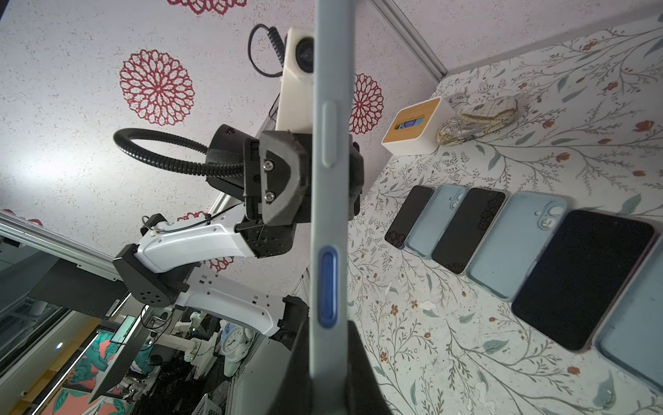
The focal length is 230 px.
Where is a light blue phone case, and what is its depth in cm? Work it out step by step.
Location: (431, 223)
Endpoints: (415, 252), (453, 184)
Span in the image = sqrt((453 - 415)**2 + (252 - 184)**2) = 78 px
Actual span ~ 15.1 cm
Depth = focal length * actual span / span in the image = 230 * 15.1 / 78 = 44.5 cm
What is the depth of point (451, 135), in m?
0.515
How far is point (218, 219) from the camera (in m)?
0.330
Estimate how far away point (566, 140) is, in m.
0.345
